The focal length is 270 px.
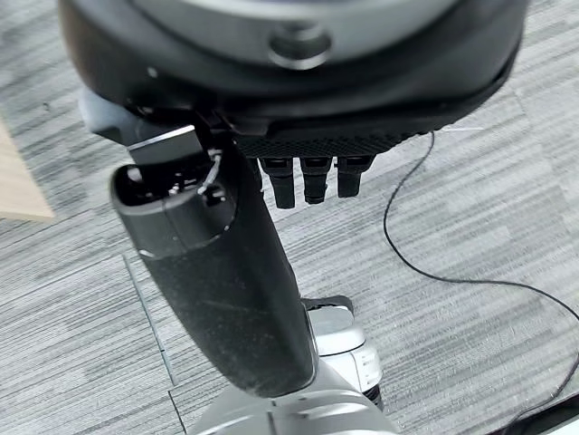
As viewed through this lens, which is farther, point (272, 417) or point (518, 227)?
point (518, 227)

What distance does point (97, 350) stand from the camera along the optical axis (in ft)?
1.72

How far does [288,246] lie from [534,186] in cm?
49.4

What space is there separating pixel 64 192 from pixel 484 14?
0.69 metres

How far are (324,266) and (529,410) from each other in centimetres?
48.1

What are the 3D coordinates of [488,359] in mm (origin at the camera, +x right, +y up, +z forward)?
(382, -253, 522)

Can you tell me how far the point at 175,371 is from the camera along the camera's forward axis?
519 millimetres

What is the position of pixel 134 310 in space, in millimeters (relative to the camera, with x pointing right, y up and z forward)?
(-300, -160, 526)

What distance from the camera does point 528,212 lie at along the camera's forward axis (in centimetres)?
52.7

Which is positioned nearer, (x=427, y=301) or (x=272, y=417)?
(x=272, y=417)

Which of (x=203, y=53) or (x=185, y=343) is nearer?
(x=203, y=53)

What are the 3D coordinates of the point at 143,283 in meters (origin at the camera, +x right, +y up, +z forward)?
(-0.284, -0.108, 0.528)

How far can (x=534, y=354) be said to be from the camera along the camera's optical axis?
0.52 m

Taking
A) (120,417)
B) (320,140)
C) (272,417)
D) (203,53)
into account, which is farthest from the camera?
(120,417)

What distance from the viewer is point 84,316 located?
52.7cm

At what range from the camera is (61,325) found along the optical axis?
1.727 ft

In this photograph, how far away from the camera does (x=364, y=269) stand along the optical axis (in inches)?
20.83

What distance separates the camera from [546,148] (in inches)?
20.79

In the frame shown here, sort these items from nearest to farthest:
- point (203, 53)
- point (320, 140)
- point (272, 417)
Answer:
point (203, 53)
point (320, 140)
point (272, 417)

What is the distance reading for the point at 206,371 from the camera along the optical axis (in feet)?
1.70

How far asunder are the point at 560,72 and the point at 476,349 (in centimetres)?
57.3

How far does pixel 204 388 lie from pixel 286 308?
53.7 centimetres

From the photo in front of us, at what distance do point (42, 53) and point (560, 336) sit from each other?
3.882ft
